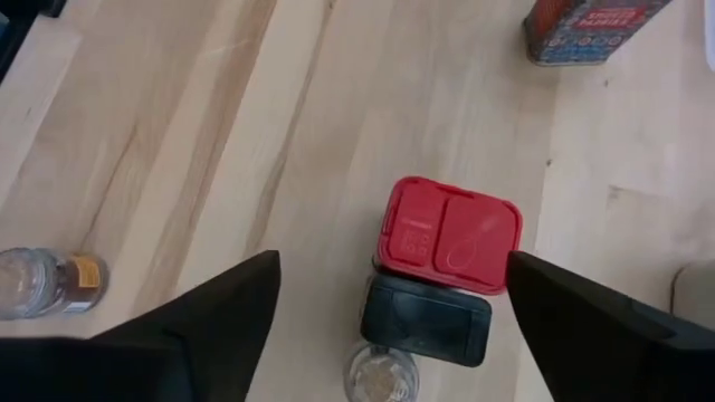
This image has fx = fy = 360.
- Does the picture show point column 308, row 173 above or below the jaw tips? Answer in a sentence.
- Point column 308, row 173 appears above the jaw tips in the picture.
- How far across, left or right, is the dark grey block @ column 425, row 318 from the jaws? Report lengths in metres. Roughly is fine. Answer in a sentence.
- For the fingers to line up with the dark grey block @ column 425, row 318, the hand should shift 0.02 metres to the right.
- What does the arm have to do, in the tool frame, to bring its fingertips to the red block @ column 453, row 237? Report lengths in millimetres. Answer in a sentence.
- Move the gripper 34 millimetres to the right, 21 millimetres down and 60 millimetres forward.
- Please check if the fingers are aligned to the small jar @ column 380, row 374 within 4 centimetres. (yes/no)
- No.
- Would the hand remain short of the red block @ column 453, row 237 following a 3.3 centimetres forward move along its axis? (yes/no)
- Yes.
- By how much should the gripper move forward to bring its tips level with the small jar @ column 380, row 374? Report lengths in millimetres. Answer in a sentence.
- Counting only the direction the gripper points, the small jar @ column 380, row 374 is ahead of the jaw tips by 41 millimetres.
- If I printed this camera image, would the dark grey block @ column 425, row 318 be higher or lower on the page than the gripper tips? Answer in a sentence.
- The dark grey block @ column 425, row 318 is lower in the camera image.
